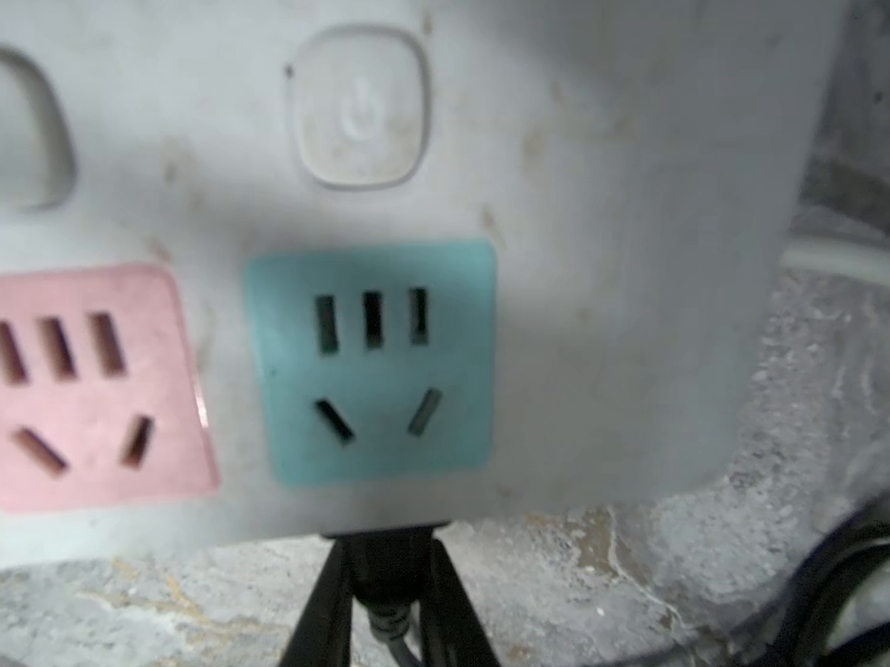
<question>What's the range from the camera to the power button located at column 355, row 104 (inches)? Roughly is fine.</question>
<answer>About 2 inches</answer>
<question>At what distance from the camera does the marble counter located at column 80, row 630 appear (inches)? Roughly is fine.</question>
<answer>About 4 inches</answer>
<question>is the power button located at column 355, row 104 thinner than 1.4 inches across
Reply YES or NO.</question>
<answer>YES</answer>
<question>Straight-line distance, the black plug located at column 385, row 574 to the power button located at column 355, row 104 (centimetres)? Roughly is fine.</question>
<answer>About 8 centimetres</answer>
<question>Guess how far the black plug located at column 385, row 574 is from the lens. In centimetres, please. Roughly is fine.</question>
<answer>About 8 centimetres</answer>
